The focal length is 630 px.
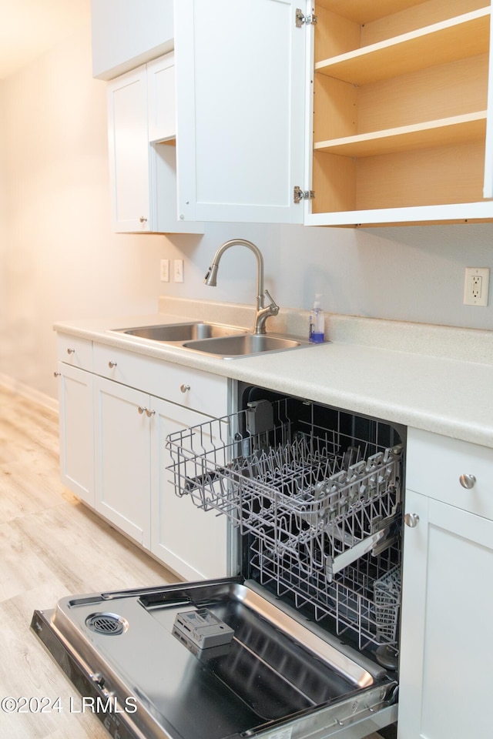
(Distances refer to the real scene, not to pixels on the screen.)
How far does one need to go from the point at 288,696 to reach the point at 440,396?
75cm

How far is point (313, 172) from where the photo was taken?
77.6 inches

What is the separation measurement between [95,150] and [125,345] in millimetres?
1897

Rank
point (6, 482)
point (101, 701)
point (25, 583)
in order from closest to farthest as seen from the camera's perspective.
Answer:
point (101, 701) < point (25, 583) < point (6, 482)

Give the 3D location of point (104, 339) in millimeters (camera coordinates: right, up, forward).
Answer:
(-559, 117, 2459)

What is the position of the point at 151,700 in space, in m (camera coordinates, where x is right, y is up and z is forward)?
(-0.19, -0.68, 1.27)

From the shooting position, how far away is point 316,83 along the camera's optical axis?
6.36 ft

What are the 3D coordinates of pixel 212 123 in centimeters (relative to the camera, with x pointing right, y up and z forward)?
(-10, 74, 189)

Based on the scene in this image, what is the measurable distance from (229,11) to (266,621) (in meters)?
1.74

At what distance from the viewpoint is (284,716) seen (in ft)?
4.20

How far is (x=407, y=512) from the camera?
1329mm

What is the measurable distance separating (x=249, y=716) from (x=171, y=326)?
172cm

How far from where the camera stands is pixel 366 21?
203 centimetres

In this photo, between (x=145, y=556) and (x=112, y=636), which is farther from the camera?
(x=145, y=556)

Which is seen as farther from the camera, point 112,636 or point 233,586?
point 233,586

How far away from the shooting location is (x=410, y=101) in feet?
6.34

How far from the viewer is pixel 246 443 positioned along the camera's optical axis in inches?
73.1

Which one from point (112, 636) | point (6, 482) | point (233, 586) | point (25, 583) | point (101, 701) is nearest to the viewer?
point (101, 701)

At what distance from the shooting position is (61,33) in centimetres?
391

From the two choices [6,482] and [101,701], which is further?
[6,482]

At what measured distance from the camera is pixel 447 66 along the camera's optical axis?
182 cm

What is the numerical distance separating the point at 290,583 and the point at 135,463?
85 cm

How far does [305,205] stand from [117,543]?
5.14 ft
